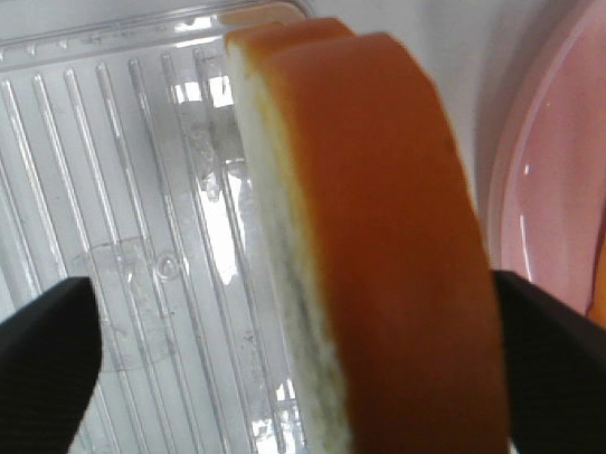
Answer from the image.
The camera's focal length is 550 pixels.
How far the fingers are from the plate near (556, 147)? Reply in plain English.
Answer: Straight-line range from the fingertips to the plate near (556, 147): 12.5 centimetres.
